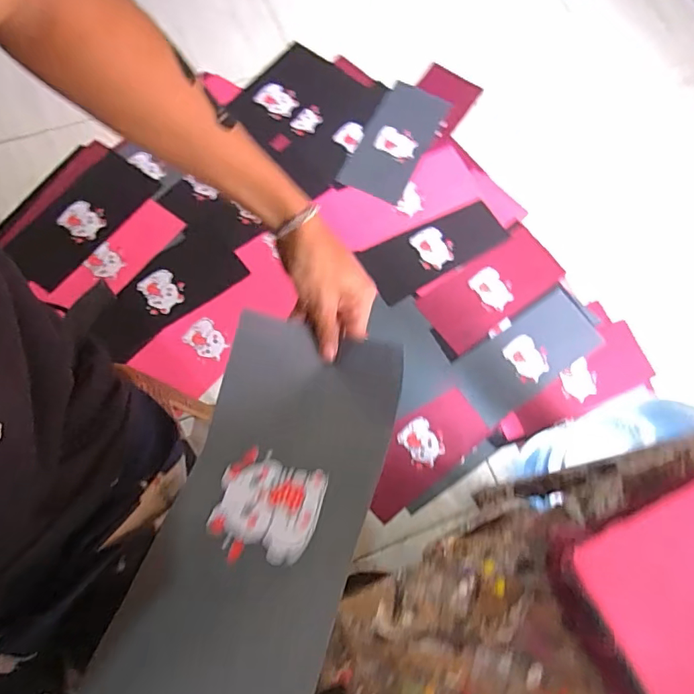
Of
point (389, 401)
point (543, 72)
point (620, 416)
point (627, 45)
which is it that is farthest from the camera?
point (543, 72)

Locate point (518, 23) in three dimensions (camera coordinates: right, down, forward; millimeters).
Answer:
(561, -1042, 1692)

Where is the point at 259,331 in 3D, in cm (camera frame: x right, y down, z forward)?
(-8.0, -1.2, 45.5)

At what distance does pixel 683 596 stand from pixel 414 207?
105.0 cm

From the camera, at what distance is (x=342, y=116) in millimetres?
1313

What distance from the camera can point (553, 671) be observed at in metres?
0.34

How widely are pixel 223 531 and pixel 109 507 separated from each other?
0.10 m

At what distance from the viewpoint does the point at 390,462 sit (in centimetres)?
101.4

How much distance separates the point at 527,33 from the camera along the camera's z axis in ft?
5.56

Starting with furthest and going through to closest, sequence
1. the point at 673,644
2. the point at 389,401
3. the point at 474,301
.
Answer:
the point at 474,301 > the point at 389,401 > the point at 673,644

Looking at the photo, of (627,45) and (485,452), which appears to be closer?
(485,452)

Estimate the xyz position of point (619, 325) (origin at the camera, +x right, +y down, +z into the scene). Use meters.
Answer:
(0.644, -0.046, 1.151)

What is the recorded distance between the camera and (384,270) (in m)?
1.17

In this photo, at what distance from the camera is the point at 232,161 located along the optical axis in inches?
15.26

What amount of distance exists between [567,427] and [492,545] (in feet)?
2.30

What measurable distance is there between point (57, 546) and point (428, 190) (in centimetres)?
110.9

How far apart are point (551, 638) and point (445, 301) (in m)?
0.87

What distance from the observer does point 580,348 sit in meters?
1.11

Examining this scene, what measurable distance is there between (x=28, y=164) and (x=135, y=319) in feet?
1.65

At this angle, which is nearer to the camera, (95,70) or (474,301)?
(95,70)

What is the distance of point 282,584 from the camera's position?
1.313ft

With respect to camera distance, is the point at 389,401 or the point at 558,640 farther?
the point at 389,401

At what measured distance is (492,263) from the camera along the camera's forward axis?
46.62 inches
